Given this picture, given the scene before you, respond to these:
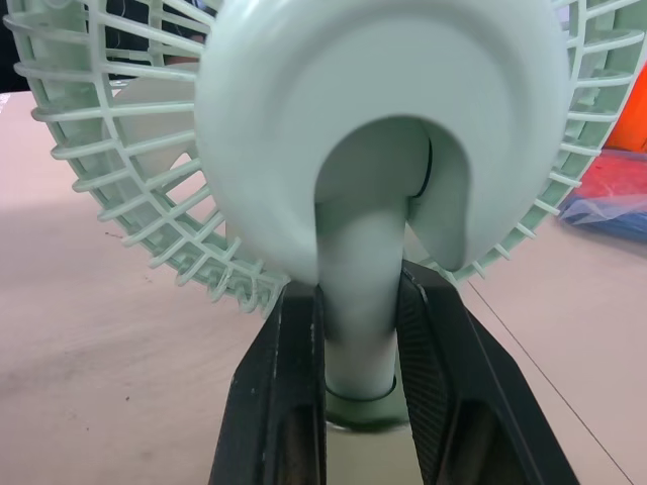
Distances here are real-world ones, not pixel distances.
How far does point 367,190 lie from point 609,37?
0.217 feet

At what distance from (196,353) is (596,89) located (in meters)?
0.216

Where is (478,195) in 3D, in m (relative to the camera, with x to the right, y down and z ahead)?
(0.023, -0.008, 0.060)

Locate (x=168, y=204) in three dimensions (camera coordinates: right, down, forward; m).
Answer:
(-0.035, -0.009, 0.090)

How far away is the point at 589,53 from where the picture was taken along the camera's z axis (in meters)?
0.085

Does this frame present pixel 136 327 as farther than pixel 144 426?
Yes

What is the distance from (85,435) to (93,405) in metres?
0.015

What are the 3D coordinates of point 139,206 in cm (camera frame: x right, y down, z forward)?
(-4.0, -0.8, 8.6)

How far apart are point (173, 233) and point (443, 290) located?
2.40 inches

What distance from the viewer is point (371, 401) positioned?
96mm

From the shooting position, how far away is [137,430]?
0.192 meters

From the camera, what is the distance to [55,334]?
0.232 m

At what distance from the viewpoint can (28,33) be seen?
0.071m

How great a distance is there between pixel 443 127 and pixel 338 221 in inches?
0.94

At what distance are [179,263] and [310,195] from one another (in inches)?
1.94

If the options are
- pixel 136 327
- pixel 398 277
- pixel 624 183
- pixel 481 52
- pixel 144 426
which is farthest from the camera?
pixel 624 183

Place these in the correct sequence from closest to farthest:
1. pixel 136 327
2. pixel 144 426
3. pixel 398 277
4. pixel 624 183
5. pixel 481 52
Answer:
pixel 481 52 → pixel 398 277 → pixel 144 426 → pixel 136 327 → pixel 624 183

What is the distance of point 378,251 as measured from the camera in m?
0.074

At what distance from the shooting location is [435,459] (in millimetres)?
66

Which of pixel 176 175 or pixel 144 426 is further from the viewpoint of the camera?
pixel 144 426

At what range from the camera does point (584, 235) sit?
1.064 feet

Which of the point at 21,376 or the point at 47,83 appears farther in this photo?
the point at 21,376

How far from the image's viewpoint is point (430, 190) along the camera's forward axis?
0.068 metres
